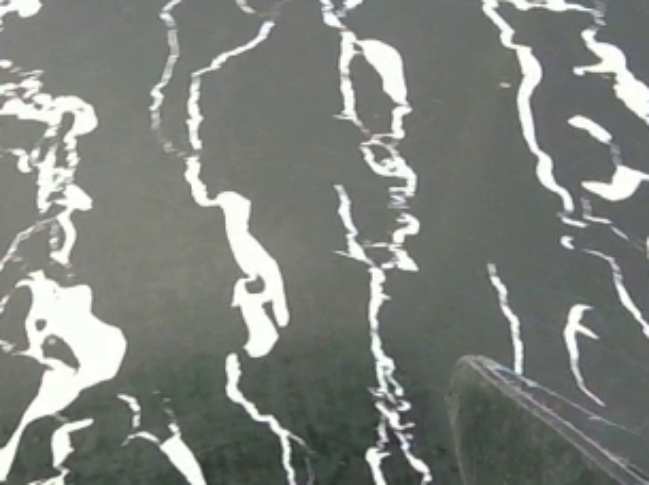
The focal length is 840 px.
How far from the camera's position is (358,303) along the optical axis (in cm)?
23.0

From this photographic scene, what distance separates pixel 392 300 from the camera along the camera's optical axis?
23.0 centimetres

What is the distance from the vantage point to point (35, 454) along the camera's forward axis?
0.20 meters

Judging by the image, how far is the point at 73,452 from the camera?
0.673 feet

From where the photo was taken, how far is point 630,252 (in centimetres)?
24.1

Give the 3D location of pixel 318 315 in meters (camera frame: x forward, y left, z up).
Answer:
(0.227, 0.002, -0.020)

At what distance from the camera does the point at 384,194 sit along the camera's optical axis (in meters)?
0.25

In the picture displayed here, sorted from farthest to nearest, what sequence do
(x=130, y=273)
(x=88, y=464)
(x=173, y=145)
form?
(x=173, y=145), (x=130, y=273), (x=88, y=464)

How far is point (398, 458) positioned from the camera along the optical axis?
0.21 metres

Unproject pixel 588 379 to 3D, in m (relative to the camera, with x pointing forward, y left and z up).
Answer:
(0.222, -0.067, -0.035)

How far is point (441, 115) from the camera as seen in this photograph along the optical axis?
0.26 metres

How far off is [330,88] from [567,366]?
110 mm

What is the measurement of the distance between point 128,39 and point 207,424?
0.445 ft

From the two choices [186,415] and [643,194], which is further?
[643,194]

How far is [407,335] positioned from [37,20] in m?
0.17

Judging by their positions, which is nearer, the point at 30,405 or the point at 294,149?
the point at 30,405

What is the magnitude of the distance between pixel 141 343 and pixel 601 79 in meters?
0.16

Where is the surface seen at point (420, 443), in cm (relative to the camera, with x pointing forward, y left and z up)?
(21.1, -2.3, -5.0)

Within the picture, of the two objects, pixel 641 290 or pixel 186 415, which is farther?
pixel 641 290

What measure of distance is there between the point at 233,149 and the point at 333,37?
5.5 centimetres

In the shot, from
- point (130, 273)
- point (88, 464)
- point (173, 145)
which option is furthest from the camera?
point (173, 145)

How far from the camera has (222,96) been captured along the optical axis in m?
0.26
